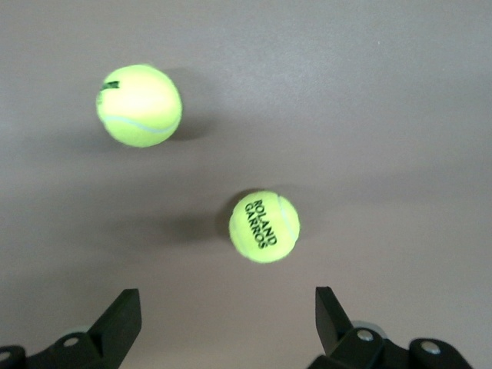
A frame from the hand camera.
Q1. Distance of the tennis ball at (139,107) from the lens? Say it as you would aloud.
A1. Nine inches

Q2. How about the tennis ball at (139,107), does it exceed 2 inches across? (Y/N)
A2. Y

